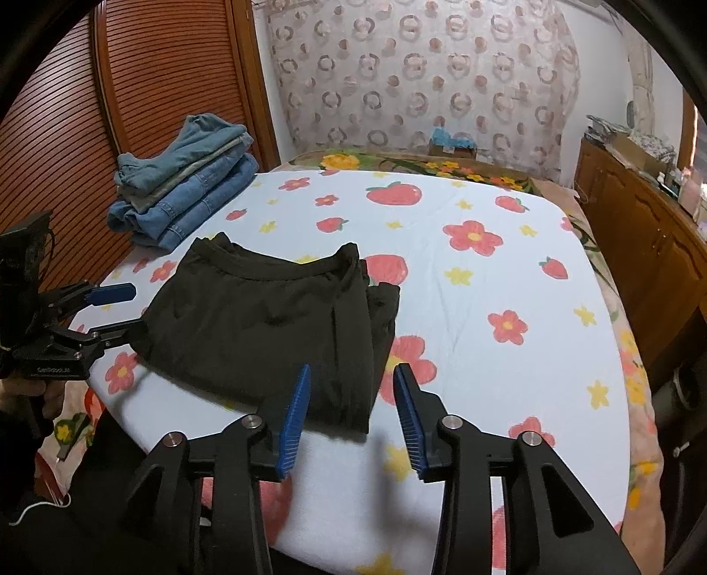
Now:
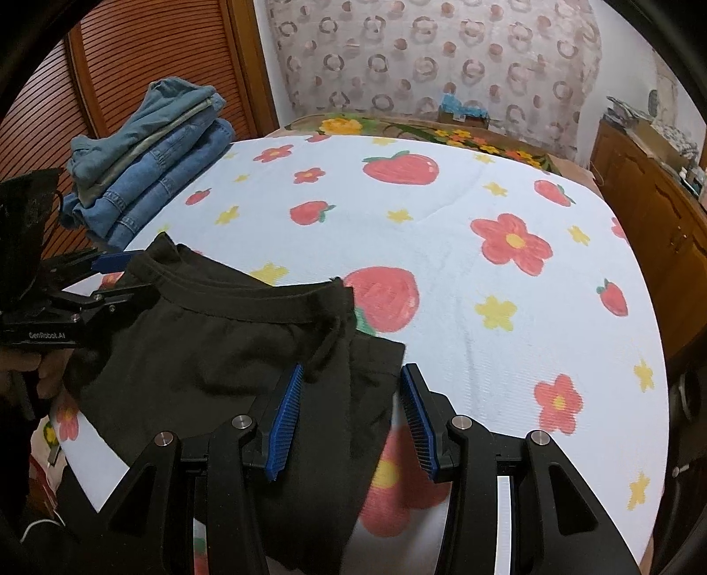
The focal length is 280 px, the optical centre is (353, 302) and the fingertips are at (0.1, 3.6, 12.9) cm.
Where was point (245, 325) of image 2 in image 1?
[298, 284]
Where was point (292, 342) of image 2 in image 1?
[328, 281]
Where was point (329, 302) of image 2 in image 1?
[348, 251]
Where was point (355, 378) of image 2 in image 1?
[370, 301]
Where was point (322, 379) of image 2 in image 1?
[347, 296]
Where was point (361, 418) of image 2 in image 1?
[376, 323]
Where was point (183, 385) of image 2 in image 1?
[255, 320]
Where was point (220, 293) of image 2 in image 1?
[279, 267]
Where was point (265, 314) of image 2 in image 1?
[310, 271]
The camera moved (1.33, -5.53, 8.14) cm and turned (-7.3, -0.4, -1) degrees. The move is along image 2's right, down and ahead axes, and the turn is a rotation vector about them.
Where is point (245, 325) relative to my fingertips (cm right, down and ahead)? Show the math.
In image 1: (298, 284)
Lens distortion: small
With the camera's turn undone = (298, 284) rotated by (7.3, 0.4, 1) degrees = (300, 247)
Shift in y = 247 - 325 = -78 px
Pixels from centre = 247 - 302 = -55 px
Depth = (focal length · move down - pixels from centre · move ahead) / shift = (280 · (-5.53) - (-55) · 8.14) / (-78) = (-1548.4 - (-447.7)) / (-78) = -1100.7 / (-78) = 14.1 cm
Right of the camera ≈ -5.7 cm
Down from the camera ≈ 1.2 cm
Offset = (right, down, depth) - fingertips = (-5.7, 1.2, 14.1) - (0.1, 3.6, 12.9) = (-5.8, -2.4, 1.2) cm
Between the fingers? no
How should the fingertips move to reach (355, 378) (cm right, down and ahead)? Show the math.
In image 1: (370, 301)
Lens distortion: small
With the camera's turn undone = (370, 301) rotated by (7.3, 0.4, 1) degrees = (372, 265)
Shift in y = 265 - 378 = -113 px
Pixels from centre = 265 - 302 = -37 px
Depth = (focal length · move down - pixels from centre · move ahead) / shift = (280 · (-5.53) - (-37) · 8.14) / (-113) = (-1548.4 - (-301.18)) / (-113) = -1247.22 / (-113) = 11.0 cm
Right of the camera = (x - centre x) · depth / focal length = (355 - 353) · 11.0 / 280 = 0.1 cm
Down from the camera = (y - centre y) · depth / focal length = (378 - 302) · 11.0 / 280 = 3.0 cm
Offset = (right, down, depth) - fingertips = (0.1, 3.0, 11.0) - (0.1, 3.6, 12.9) = (0.0, -0.6, -1.9) cm
Between the fingers? maybe
